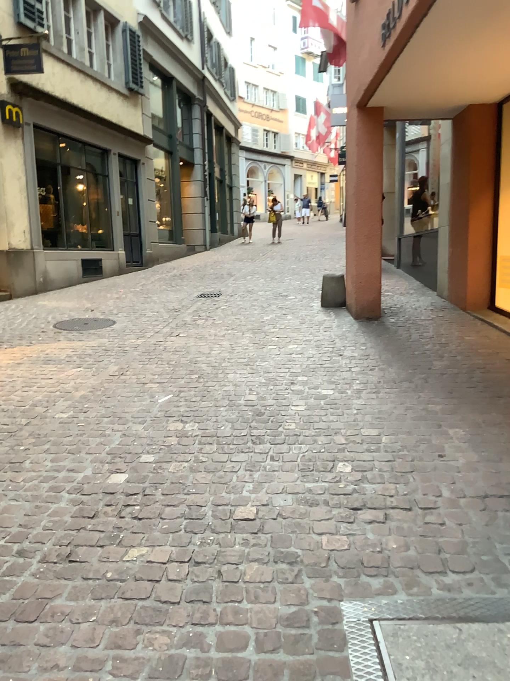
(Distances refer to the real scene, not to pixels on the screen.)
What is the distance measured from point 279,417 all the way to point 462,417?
3.54ft

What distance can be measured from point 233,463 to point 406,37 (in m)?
3.13

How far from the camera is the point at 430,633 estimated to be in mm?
1709

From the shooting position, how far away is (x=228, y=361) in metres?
4.73

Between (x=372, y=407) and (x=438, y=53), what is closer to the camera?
(x=372, y=407)

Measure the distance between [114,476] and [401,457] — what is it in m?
1.44

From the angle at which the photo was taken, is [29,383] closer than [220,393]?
No

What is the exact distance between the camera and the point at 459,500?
2.43 meters

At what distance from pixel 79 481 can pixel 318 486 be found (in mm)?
1165

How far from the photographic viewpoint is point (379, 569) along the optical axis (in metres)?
2.02

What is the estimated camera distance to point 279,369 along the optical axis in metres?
4.46

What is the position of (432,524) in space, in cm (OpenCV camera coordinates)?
(72, 77, 228)

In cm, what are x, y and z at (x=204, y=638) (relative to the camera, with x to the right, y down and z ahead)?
(-15, 93, 172)

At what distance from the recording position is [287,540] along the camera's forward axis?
2209 mm

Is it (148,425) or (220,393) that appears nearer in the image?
(148,425)

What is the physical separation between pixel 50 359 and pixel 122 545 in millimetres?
3105

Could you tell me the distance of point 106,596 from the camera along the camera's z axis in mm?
1931

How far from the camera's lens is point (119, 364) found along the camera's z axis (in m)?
4.76

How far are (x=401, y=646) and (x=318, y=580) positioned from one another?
37cm

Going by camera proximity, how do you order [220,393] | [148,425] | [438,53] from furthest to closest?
1. [438,53]
2. [220,393]
3. [148,425]

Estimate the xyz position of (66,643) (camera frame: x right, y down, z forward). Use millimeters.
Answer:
(-573, 948, 1725)

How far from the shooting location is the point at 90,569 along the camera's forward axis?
2082mm

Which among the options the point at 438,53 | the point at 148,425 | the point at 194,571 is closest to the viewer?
the point at 194,571
